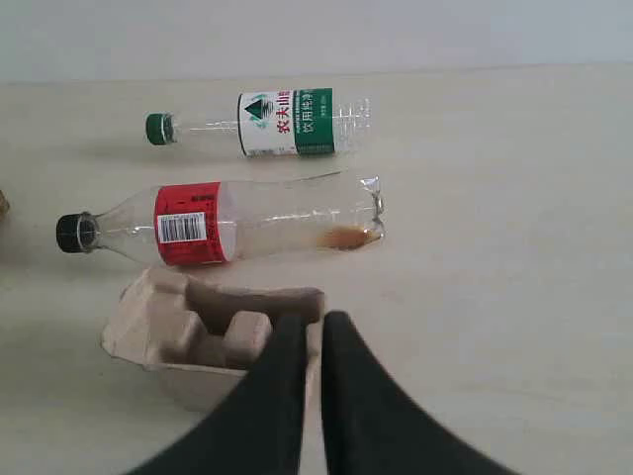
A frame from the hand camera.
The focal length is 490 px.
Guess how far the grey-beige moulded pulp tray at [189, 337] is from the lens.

11.2 inches

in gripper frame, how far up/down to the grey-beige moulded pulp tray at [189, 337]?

3.7 inches down

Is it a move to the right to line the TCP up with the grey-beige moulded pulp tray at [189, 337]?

No

